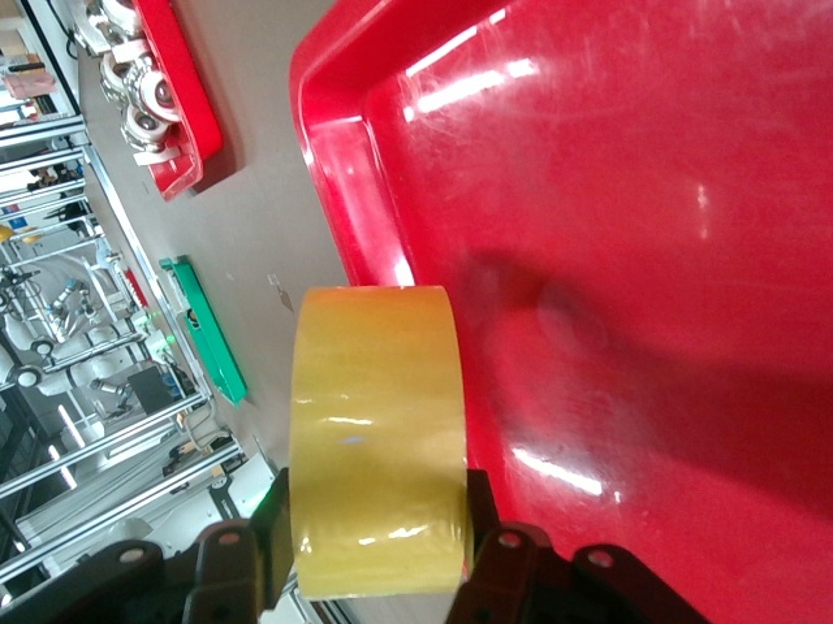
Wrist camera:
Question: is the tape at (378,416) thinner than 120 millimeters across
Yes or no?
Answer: Yes.

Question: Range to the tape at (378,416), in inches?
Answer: 5.6 inches.

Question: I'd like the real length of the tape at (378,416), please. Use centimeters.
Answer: 9.5 centimeters or so.

